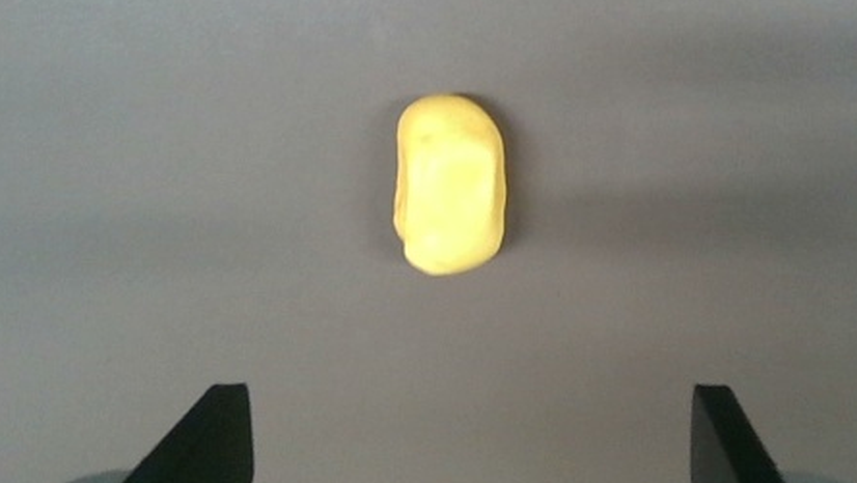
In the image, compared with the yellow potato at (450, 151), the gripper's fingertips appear lower.
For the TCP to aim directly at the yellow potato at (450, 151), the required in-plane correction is 0.8 inches left and 1.8 inches up.
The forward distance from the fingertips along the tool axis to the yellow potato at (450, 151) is 7.3 inches.
